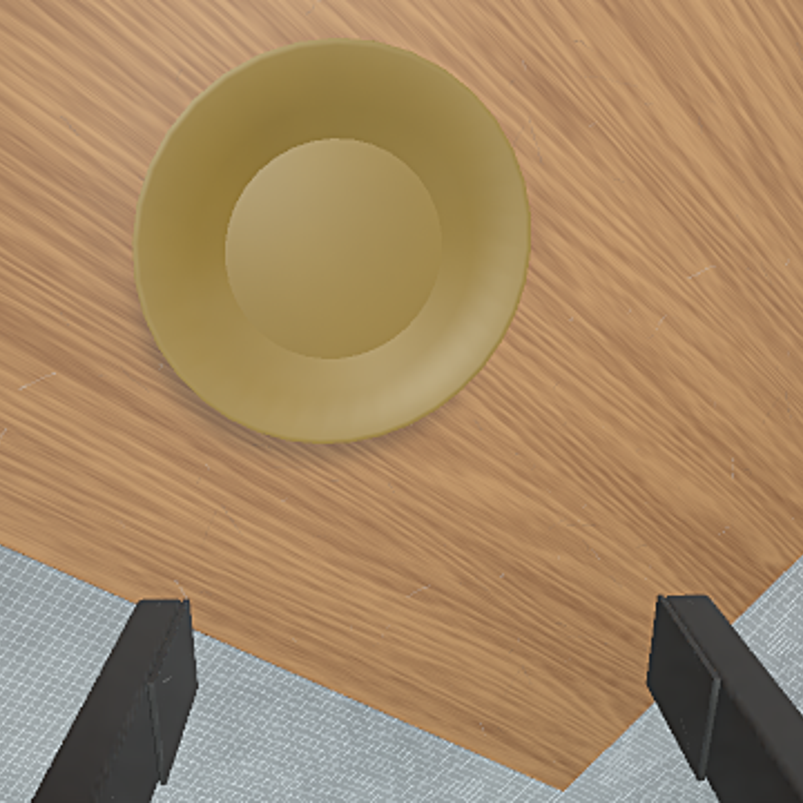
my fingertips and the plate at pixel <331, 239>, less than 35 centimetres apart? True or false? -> True
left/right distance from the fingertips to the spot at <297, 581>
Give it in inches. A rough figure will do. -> Left: 2 inches
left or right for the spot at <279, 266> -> Left
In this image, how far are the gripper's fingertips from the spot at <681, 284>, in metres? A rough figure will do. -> 0.35 metres
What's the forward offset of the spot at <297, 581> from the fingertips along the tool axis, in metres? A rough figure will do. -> 0.27 metres
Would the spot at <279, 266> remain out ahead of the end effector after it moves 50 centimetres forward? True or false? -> False
